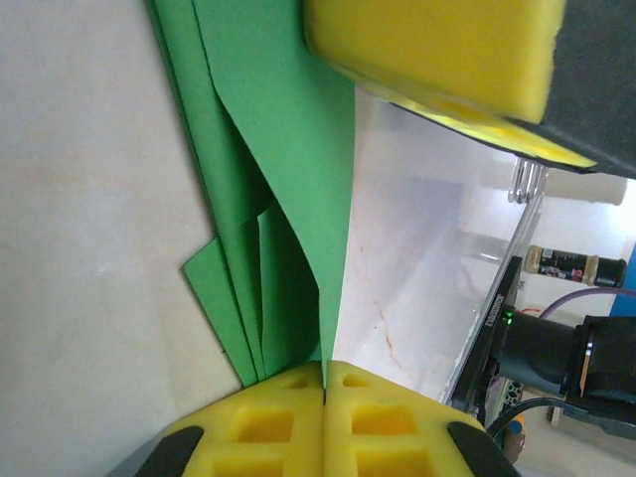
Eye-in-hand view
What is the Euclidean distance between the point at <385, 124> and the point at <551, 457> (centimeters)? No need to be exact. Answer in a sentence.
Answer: The segment joining the point at <385, 124> and the point at <551, 457> has a length of 268 centimeters.
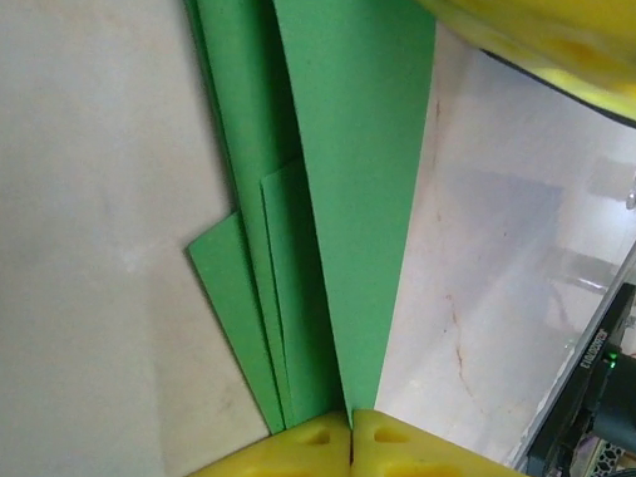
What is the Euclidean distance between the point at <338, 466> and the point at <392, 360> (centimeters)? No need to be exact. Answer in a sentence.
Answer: The segment joining the point at <338, 466> and the point at <392, 360> has a length of 4 centimeters.
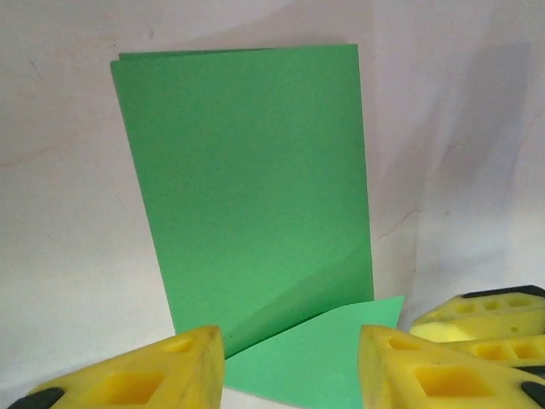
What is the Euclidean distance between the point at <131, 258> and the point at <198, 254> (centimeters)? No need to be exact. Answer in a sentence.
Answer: The segment joining the point at <131, 258> and the point at <198, 254> has a length of 2 centimeters.
